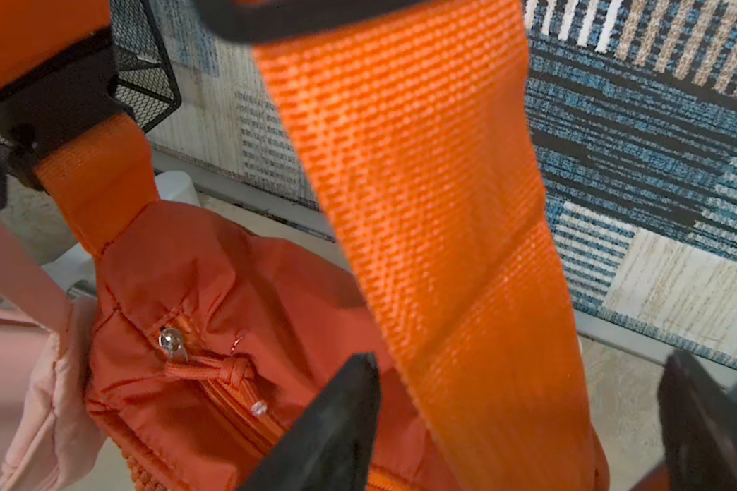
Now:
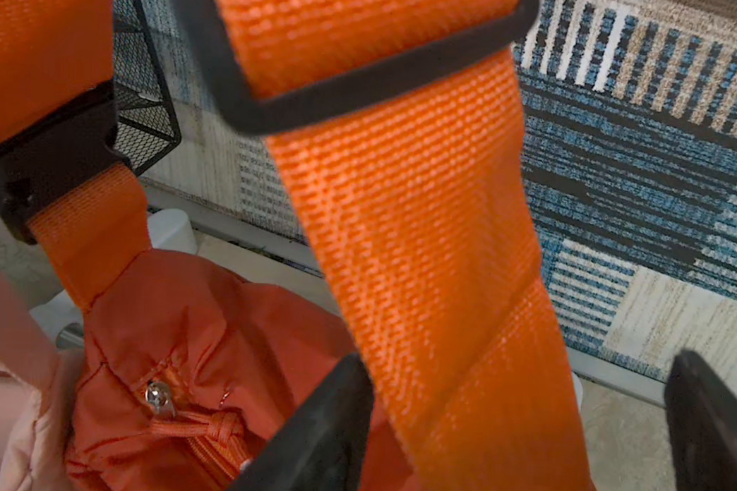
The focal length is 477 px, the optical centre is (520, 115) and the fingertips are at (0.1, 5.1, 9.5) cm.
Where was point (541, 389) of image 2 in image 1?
[544, 331]
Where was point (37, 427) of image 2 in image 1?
[57, 368]
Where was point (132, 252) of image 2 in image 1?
[140, 203]
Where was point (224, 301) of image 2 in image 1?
[232, 253]
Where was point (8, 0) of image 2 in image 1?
out of view
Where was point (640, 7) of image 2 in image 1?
out of view
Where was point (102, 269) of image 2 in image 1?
[111, 218]
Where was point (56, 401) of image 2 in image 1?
[74, 344]
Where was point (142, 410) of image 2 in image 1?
[157, 354]
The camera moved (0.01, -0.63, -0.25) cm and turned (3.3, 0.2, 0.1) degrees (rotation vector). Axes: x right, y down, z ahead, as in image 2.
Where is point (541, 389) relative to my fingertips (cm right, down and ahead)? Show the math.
In image 1: (544, 331)
Lens distortion: small, but non-square pixels can throw off triangulation
Depth by eye ~ 10.3 cm
Right of the camera ~ 0.5 cm
Down from the camera ~ 5.5 cm
Offset = (right, down, depth) - fingertips = (0.5, 5.5, 10.3) - (0.1, 5.1, 9.5) = (0.4, 0.4, 0.8) cm
Would the fingertips close on that exact spot? yes
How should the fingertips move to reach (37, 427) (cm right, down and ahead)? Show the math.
In image 1: (57, 368)
Lens distortion: small, but non-square pixels can throw off triangulation
Depth by eye ~ 21.8 cm
Right of the camera ~ -22.2 cm
Down from the camera ~ 13.4 cm
Offset = (right, down, depth) - fingertips = (-22.2, 13.4, 21.8) - (0.1, 5.1, 9.5) = (-22.3, 8.3, 12.3) cm
Would the fingertips close on that exact spot? no
